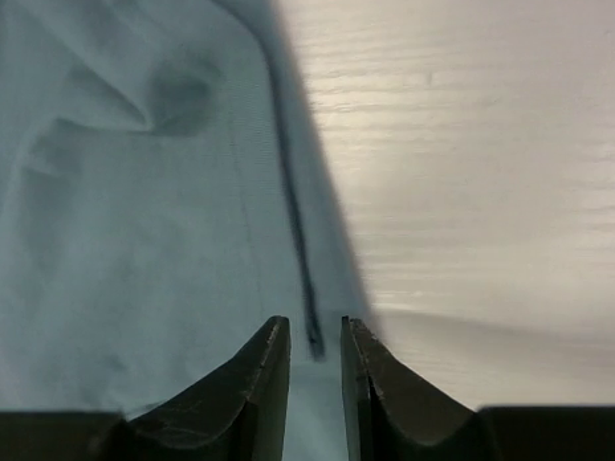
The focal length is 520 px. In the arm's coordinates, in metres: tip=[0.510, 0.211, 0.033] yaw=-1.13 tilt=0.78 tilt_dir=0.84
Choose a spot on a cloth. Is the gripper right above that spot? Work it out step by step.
Cloth: pixel (101, 118)
Going straight down, the gripper lands at: (335, 313)
Gap right in the picture ≈ -0.082 m
Gap up in the picture ≈ 0.064 m
Picture right, in the arm's axes = (cos(yaw), sin(yaw)) = (cos(-1.13), sin(-1.13)) = (0.427, -0.904)
Picture up, in the arm's axes = (-sin(yaw), cos(yaw)) = (0.904, 0.427)
Move = gap right × picture right + gap up × picture up = -0.082 × (0.427, -0.904) + 0.064 × (0.904, 0.427) = (0.023, 0.101) m
Goal = tip + move = (0.510, 0.211) + (0.023, 0.101) = (0.533, 0.312) m
Distance to move = √(0.023² + 0.101²) = 0.104 m
Lined up (within 0.02 m)? 0.104 ≥ 0.02, so no
